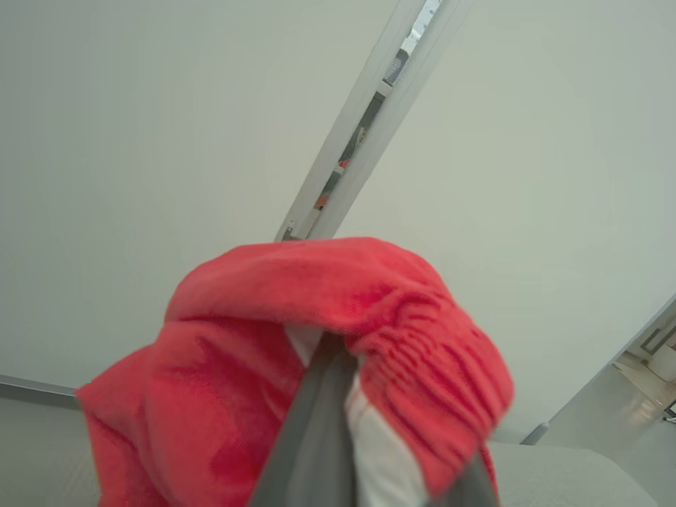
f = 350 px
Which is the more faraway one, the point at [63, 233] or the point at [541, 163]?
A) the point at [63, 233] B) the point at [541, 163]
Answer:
B) the point at [541, 163]
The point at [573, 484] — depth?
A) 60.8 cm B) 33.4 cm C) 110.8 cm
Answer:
A) 60.8 cm
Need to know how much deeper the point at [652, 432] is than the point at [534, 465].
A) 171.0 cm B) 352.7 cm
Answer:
A) 171.0 cm
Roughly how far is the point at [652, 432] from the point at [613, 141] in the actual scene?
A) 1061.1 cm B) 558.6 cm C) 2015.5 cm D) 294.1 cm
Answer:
D) 294.1 cm
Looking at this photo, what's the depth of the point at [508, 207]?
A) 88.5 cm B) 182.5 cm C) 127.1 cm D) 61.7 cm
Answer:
D) 61.7 cm
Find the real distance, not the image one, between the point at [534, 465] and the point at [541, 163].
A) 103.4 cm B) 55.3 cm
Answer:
B) 55.3 cm
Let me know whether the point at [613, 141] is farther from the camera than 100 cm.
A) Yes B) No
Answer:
B) No
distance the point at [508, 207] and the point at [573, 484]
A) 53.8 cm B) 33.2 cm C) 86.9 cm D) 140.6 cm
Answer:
A) 53.8 cm
